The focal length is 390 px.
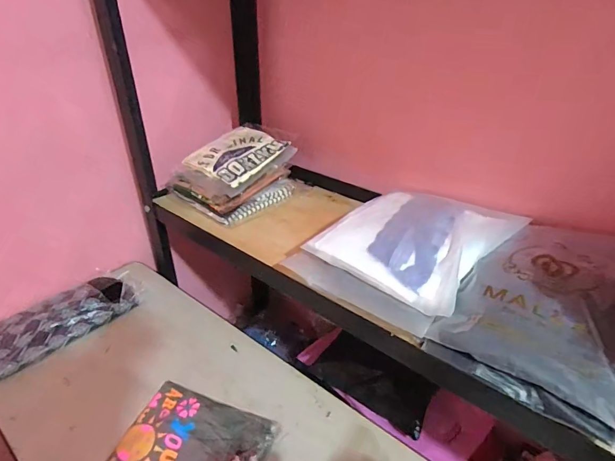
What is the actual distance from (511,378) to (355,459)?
278mm

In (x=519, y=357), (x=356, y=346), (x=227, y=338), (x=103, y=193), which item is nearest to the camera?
(x=519, y=357)

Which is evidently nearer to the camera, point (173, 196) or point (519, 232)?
point (519, 232)

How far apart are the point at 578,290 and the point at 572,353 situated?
0.109 m

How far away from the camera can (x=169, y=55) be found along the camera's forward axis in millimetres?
900

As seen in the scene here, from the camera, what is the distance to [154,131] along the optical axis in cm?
91.9

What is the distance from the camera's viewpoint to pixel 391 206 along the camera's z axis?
0.818m

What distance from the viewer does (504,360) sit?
1.814 ft

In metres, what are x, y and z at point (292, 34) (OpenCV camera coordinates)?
(-0.040, -0.508, 1.011)

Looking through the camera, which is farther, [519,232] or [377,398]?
[377,398]

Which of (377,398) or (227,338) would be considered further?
(377,398)

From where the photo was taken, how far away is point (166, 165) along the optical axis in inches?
39.24

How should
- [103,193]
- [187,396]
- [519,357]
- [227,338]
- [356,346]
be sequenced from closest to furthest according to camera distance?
[519,357] < [187,396] < [227,338] < [103,193] < [356,346]

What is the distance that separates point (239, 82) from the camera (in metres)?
1.051

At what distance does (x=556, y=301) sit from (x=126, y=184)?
3.191 feet

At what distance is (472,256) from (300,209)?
17.37 inches

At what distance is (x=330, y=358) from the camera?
1095 millimetres

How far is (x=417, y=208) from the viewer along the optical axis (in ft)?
2.558

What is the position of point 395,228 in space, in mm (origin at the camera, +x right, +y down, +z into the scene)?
(160, -4, 734)

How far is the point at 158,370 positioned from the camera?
79.2 cm

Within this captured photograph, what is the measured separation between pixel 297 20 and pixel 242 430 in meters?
0.944

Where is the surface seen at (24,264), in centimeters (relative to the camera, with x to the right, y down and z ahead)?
(-65.0, 7.7, 84.7)

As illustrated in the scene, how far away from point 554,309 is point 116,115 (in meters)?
0.953
